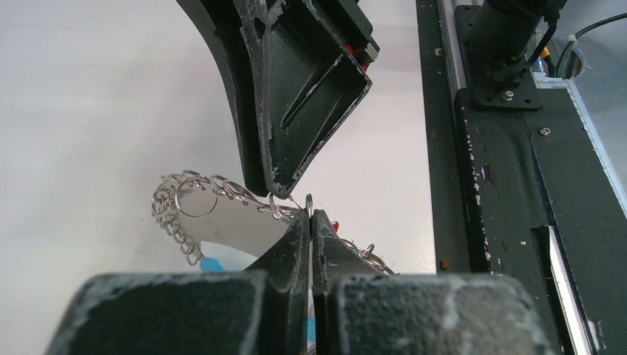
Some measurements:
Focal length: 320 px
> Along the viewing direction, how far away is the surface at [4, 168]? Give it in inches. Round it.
~13in
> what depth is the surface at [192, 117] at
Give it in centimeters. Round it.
~36cm
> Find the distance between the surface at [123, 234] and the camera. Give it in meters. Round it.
~0.29m
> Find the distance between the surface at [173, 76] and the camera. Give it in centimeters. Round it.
~40cm
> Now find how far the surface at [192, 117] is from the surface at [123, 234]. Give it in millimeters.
~145mm
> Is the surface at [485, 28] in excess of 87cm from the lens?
no
